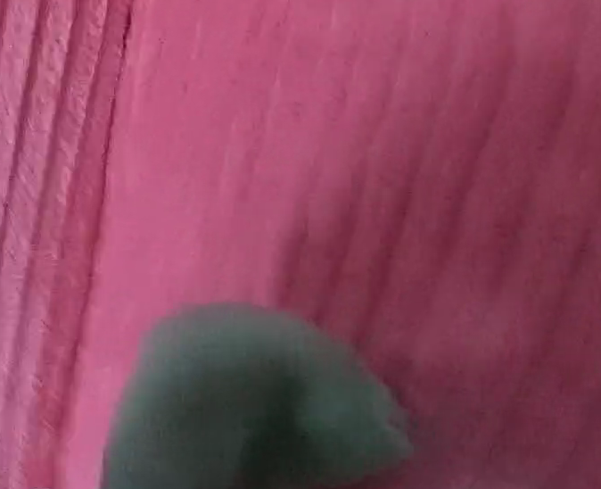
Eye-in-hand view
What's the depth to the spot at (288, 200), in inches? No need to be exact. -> It's roughly 9 inches from the lens.
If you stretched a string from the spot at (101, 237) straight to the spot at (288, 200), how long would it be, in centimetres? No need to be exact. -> roughly 14 centimetres
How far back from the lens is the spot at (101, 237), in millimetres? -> Estimated at 328 millimetres.
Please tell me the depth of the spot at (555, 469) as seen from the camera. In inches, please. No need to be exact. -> Close to 5 inches.
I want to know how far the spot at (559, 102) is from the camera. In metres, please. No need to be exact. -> 0.14 metres.
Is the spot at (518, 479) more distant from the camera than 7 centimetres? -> yes
